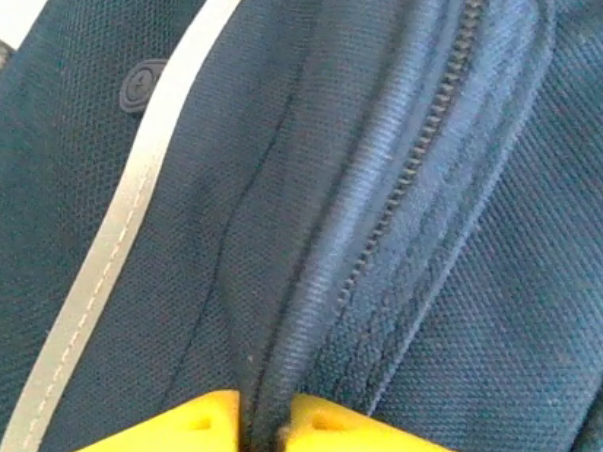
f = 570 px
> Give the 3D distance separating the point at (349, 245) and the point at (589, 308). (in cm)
approximately 3.8 centimetres
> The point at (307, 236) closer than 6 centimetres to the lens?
no
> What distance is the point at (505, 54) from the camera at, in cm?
approximately 9.1 centimetres
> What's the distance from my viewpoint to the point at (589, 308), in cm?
approximately 8.9 centimetres
